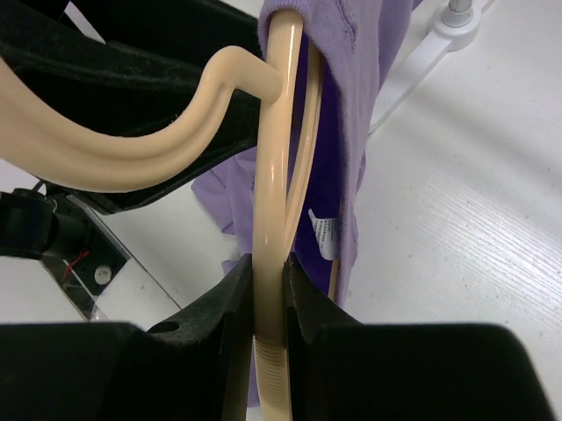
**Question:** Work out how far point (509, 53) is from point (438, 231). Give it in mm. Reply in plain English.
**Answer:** The distance separating point (509, 53) and point (438, 231) is roughly 240 mm.

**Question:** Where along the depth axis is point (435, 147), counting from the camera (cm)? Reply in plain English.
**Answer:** Along the camera's viewing axis, point (435, 147) is 41.9 cm out.

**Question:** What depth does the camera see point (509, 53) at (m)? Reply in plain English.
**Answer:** Along the camera's viewing axis, point (509, 53) is 0.419 m out.

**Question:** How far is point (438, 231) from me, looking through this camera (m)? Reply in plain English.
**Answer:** Point (438, 231) appears at a camera distance of 0.397 m.

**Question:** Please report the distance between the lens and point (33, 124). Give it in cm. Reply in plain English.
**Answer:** Along the camera's viewing axis, point (33, 124) is 5.8 cm out.

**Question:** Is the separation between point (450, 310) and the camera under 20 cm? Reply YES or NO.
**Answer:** NO

